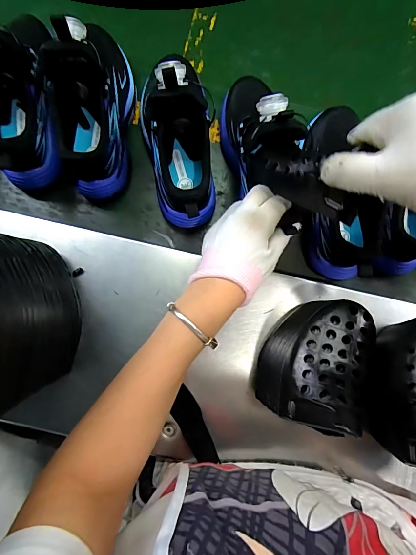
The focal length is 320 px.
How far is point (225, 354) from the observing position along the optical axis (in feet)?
1.352

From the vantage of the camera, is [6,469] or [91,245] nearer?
[91,245]

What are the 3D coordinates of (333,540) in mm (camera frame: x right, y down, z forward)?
(85, 178, 220)

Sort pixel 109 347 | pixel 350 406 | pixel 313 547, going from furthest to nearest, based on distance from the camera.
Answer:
pixel 109 347 > pixel 350 406 > pixel 313 547

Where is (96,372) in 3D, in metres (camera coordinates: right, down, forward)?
(-0.130, 0.111, 0.380)

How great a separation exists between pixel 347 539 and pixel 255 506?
0.071 metres

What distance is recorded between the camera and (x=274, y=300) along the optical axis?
0.392m

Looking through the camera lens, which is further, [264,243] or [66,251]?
[66,251]

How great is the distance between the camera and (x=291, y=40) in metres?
0.466

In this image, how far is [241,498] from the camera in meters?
0.228

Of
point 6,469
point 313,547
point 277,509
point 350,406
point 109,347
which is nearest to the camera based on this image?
point 313,547

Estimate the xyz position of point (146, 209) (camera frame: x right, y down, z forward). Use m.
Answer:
(-0.083, -0.091, 0.434)

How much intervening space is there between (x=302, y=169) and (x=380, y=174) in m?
0.077

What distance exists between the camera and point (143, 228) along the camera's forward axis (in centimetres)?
42.4

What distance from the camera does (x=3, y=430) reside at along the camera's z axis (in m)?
0.441

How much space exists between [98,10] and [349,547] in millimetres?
660

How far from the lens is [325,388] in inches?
11.42

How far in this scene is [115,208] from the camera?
432 mm

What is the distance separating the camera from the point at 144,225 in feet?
1.397

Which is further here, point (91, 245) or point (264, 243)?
point (91, 245)

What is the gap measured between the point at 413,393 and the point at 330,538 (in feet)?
0.409

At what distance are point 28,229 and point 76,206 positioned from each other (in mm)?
65

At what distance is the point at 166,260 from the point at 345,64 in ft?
1.247
